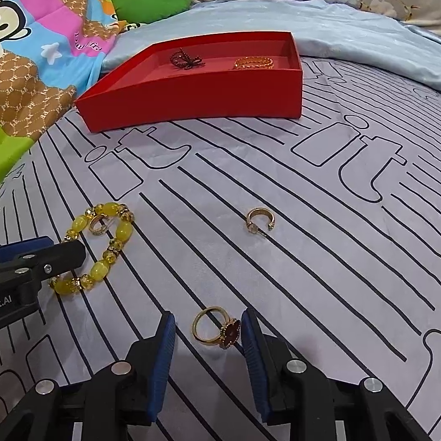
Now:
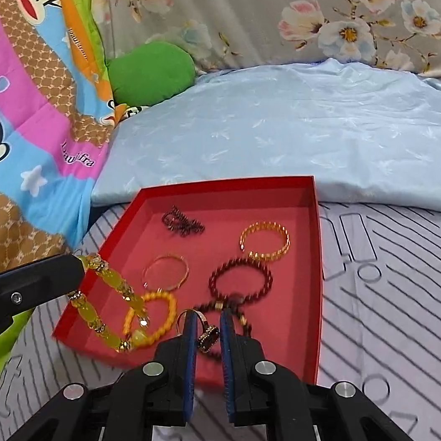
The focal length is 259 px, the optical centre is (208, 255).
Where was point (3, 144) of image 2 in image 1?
[25, 28]
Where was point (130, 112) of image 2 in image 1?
[130, 27]
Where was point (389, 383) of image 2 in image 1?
[368, 122]
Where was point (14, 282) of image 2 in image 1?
on the gripper
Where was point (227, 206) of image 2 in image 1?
[223, 54]
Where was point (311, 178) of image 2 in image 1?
[289, 33]
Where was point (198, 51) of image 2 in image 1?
out of view
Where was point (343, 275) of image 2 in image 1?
[316, 78]
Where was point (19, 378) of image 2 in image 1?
[17, 179]
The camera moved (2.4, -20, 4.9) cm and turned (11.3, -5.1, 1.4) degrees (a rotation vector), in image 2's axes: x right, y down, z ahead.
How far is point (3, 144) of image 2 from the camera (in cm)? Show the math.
In image 1: (25, 28)
Lens distortion: too large to triangulate
Depth by eye ≈ 35.9 cm
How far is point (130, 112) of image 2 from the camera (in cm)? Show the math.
In image 1: (130, 27)
Lens distortion: too large to triangulate
Depth by eye ≈ 76.5 cm
